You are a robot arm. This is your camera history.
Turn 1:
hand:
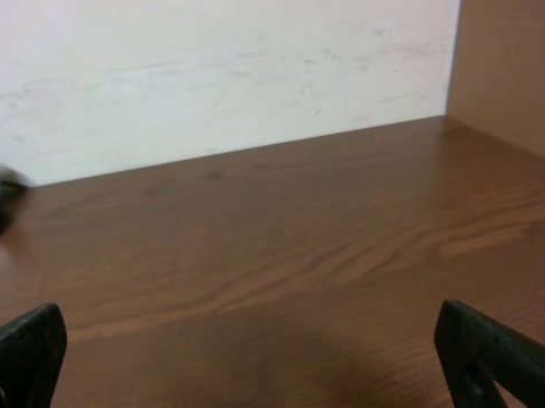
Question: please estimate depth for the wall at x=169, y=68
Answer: Around 528 mm.

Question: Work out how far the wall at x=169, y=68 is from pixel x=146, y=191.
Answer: Around 185 mm.

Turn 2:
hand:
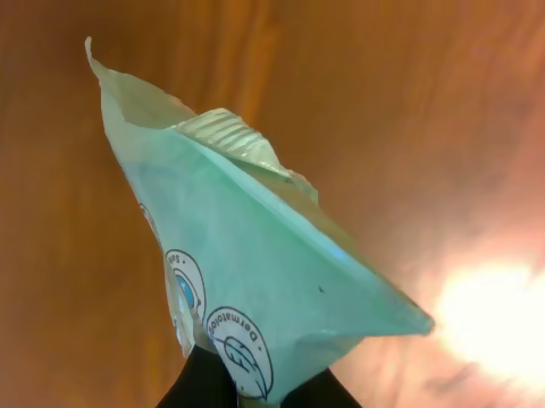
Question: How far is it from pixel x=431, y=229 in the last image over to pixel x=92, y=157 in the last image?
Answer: Around 259 mm.

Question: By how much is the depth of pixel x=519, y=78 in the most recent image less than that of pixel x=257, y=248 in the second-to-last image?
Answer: 130 mm.

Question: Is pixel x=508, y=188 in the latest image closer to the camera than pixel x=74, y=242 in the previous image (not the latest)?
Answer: Yes.

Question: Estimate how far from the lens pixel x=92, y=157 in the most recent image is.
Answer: Around 276 mm.

